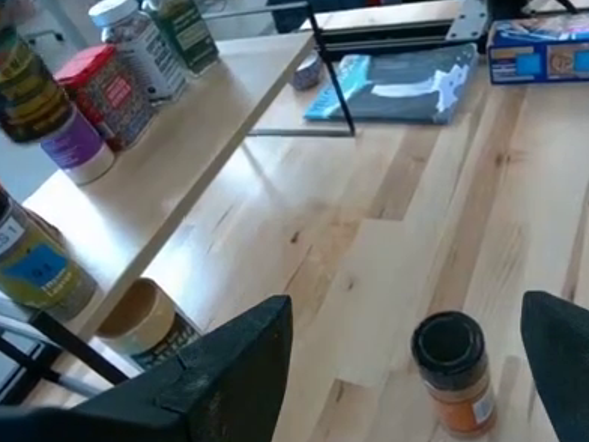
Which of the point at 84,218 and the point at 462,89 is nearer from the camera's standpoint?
the point at 84,218

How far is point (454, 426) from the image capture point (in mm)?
318

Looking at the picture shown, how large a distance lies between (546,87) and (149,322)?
51.8cm

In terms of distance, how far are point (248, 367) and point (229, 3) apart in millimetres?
3574

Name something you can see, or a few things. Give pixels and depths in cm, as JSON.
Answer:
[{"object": "black lid", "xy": [454, 373], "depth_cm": 27.2}]

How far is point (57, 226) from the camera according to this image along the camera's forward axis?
449 millimetres

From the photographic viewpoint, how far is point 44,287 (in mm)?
334

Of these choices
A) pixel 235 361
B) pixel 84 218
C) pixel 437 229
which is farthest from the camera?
pixel 437 229

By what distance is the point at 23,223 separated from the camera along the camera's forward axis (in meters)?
0.321

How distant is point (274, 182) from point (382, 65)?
25.6 cm

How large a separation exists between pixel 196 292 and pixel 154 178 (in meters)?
0.152

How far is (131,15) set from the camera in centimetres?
49.0

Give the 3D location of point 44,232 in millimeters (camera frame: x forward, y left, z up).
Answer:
(339, 161, -8)

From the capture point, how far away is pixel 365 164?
591mm

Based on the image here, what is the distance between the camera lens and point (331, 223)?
0.544m

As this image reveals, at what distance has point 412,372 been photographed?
388 mm

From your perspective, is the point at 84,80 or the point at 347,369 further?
the point at 84,80

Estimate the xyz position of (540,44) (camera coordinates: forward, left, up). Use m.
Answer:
(0.541, -0.288, 0.208)
